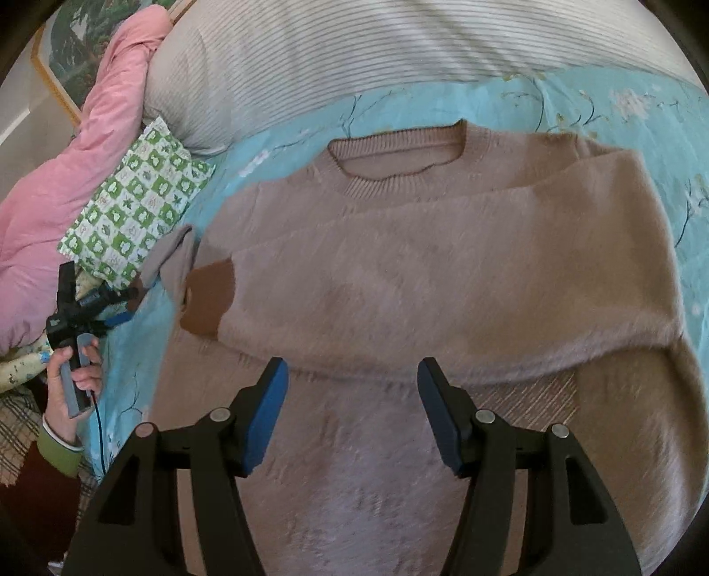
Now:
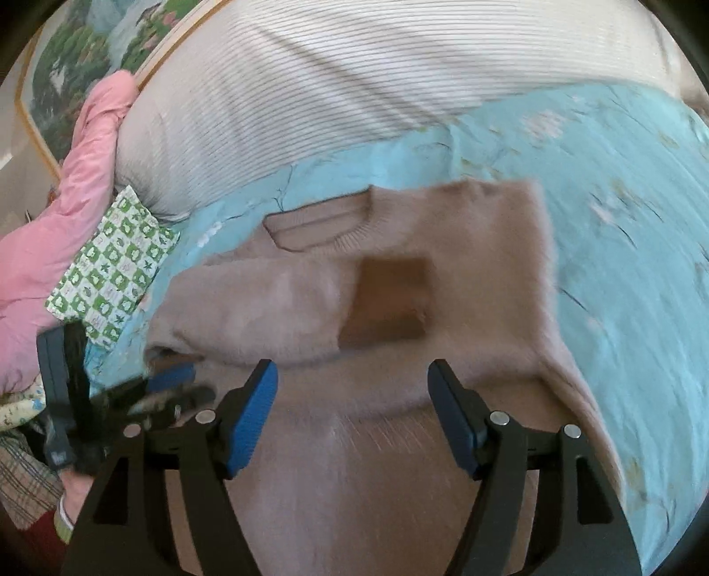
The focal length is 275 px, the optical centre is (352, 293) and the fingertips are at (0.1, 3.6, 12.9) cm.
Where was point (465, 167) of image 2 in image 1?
[560, 122]
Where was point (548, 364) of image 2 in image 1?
[676, 337]
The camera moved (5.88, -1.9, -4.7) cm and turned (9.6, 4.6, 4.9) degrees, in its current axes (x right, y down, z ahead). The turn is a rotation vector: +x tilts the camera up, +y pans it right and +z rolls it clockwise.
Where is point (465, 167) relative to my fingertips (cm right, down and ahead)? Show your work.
In image 1: (560, 122)
Lens distortion: too large to triangulate
Depth ≈ 27.6 cm
Right of the camera ≈ 13.2 cm
Down from the camera ≈ -14.7 cm
From the fingertips = (right, down, depth) - fingertips = (13.2, -14.7, 27.6) - (0.1, 3.6, 12.9) = (13.1, -18.3, 14.7) cm
Would closing now pinch that exact spot? no
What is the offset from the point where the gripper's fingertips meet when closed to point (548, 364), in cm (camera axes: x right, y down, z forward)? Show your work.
In image 1: (676, 337)
Lens distortion: too large to triangulate
Depth ≈ 11.5 cm
Right of the camera ≈ 10.4 cm
Down from the camera ≈ 3.8 cm
From the fingertips = (right, down, depth) - fingertips = (10.4, 3.8, 11.5) - (0.1, 3.6, 12.9) = (10.3, 0.2, -1.4) cm
Would closing now pinch that exact spot? no
